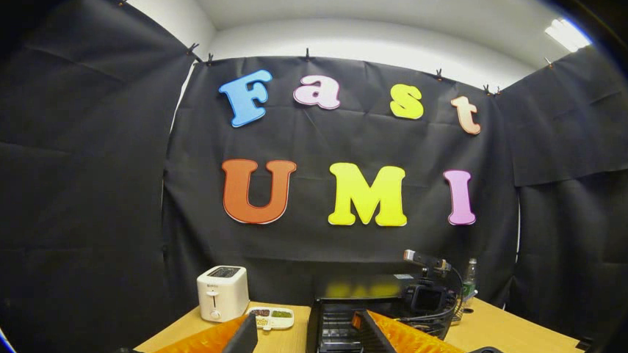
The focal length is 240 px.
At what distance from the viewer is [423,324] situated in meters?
0.291

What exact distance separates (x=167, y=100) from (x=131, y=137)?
0.928 ft

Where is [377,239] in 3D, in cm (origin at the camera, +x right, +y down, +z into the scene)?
(25.3, 27.5, 86.4)

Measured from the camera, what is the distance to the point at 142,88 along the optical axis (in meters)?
0.713

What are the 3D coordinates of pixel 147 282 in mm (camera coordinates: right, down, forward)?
(-661, 431, 654)

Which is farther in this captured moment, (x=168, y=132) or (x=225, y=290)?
(x=168, y=132)

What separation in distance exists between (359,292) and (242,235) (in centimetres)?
58.8

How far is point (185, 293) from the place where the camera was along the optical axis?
0.774 meters

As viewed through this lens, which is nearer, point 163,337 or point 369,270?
point 163,337

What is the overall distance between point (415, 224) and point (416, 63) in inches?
44.77

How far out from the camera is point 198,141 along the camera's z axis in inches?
37.14

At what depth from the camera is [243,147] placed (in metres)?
0.968

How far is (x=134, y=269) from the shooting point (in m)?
0.613

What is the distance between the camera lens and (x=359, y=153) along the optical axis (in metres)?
0.975

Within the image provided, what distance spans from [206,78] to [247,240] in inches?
36.96

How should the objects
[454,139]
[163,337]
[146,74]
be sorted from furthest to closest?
[454,139], [146,74], [163,337]

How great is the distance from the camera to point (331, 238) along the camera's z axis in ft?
2.827

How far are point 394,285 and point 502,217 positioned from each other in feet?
2.847

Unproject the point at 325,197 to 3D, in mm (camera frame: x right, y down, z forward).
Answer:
(43, 93, 909)

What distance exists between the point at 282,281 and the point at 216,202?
447mm

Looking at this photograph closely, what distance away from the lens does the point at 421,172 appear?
0.956m

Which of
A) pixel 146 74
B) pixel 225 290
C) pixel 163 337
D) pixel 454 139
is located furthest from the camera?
pixel 454 139

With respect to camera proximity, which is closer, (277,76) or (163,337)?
(163,337)
